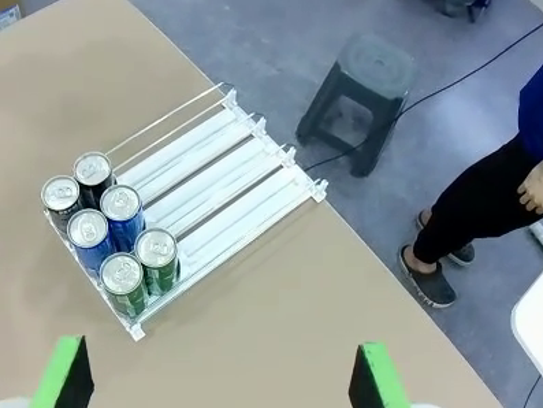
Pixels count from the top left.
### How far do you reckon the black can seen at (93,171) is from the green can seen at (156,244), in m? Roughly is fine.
0.14 m

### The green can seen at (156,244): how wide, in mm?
43 mm

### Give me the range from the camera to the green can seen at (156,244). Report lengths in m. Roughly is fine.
0.59 m

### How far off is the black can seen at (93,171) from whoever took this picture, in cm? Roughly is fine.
65 cm

